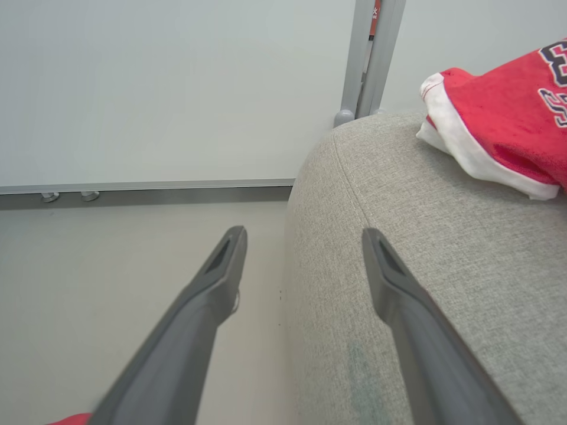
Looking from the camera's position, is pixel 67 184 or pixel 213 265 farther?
pixel 67 184

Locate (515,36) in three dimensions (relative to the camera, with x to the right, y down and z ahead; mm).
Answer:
(413, -313, 487)

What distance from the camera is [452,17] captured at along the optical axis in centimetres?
46.4

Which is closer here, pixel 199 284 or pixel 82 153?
pixel 199 284

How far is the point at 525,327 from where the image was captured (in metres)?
0.12

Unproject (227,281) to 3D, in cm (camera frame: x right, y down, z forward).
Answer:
(-1.6, 2.0, 8.5)

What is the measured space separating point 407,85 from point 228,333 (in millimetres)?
541

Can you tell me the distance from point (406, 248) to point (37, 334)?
57.0 cm

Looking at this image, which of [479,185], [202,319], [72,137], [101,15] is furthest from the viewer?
[72,137]

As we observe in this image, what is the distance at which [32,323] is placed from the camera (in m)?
0.47

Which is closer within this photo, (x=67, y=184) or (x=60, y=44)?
(x=60, y=44)

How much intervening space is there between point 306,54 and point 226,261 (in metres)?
0.49

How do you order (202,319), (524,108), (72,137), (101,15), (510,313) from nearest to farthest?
1. (202,319)
2. (510,313)
3. (524,108)
4. (101,15)
5. (72,137)

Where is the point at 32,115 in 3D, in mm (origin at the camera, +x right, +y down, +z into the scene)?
(-447, -172, 515)

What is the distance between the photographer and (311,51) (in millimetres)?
485

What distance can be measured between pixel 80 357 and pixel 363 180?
485 millimetres

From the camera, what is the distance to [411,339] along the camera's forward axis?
0.07 meters

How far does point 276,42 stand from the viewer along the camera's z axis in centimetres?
47.2

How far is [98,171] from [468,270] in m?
0.67

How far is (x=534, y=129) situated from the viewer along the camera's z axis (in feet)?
0.49

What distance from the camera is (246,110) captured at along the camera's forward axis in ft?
1.78

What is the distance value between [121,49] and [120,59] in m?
0.02

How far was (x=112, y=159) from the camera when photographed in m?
0.58
